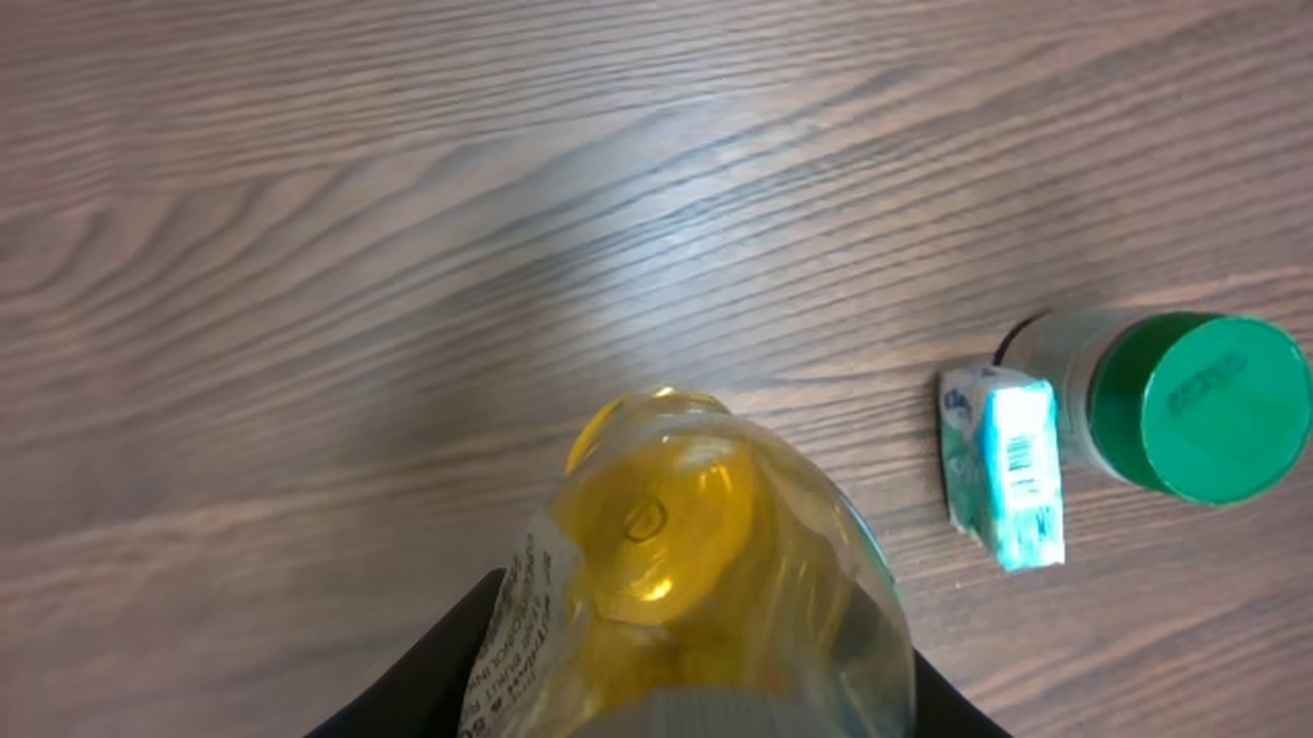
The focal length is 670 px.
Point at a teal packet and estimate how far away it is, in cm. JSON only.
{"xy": [996, 402], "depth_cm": 25.2}
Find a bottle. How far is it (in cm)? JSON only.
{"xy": [1182, 388], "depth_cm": 22.3}
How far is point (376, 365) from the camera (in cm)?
27.3
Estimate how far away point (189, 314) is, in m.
0.263
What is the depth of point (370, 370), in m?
0.273
